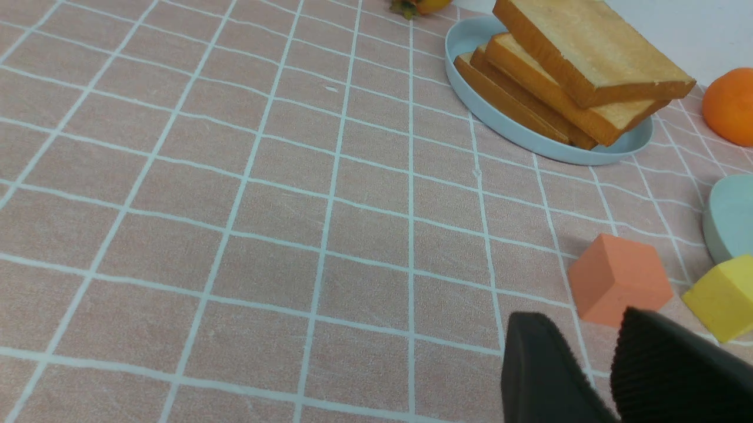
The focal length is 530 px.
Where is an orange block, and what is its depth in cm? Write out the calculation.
Location: (618, 282)
Edges: (572, 296), (659, 259)
Size in the image = √((659 − 572)² + (296 − 259)²) = 95 px
Physical size ≈ 5.1 cm
Depth = focal length × physical size ÷ size in the image = 530 × 5.1 ÷ 95 = 28.5 cm
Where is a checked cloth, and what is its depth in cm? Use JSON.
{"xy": [265, 235], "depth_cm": 29.1}
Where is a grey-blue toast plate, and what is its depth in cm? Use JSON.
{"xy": [500, 121], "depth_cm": 40.8}
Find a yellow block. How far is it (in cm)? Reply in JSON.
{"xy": [720, 296], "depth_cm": 31.7}
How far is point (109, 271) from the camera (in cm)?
24.0
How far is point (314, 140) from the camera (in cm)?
36.8
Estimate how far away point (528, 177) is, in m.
0.401
